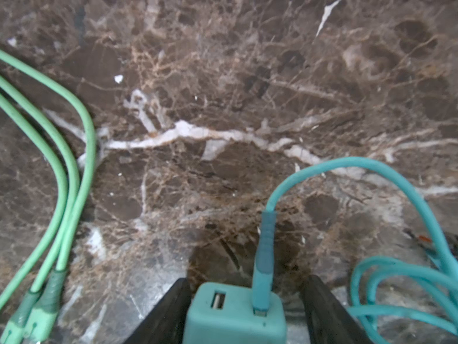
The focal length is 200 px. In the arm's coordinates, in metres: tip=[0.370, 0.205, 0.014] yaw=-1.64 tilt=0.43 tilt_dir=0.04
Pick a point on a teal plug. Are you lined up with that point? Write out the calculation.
Teal plug: pixel (228, 320)
Going straight down, the gripper lands at: (248, 287)
Offset right in the image: about -0.006 m
Offset up in the image: about 0.002 m
Image right, in the arm's axes = (cos(yaw), sin(yaw)) = (cos(-1.64), sin(-1.64)) = (-0.069, -0.998)
Image up, in the arm's axes = (-sin(yaw), cos(yaw)) = (0.998, -0.069)
Move = offset right * image right + offset up * image up = -0.006 * (-0.069, -0.998) + 0.002 * (0.998, -0.069) = (0.002, 0.006) m
Goal = tip + move = (0.370, 0.205) + (0.002, 0.006) = (0.372, 0.211) m
Length of the move = sqrt(0.002^2 + 0.006^2) = 0.006 m
Lined up (within 0.02 m)? 0.006 < 0.02, so yes
